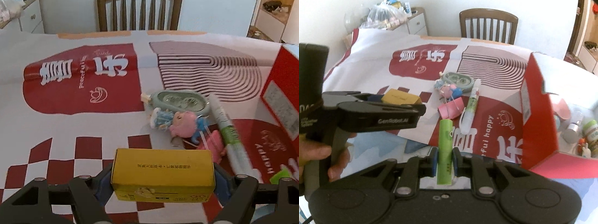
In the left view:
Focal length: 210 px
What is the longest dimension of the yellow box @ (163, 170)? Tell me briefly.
Maybe 6.6 cm.
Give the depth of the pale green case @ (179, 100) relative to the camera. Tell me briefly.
Its depth is about 28.9 cm.
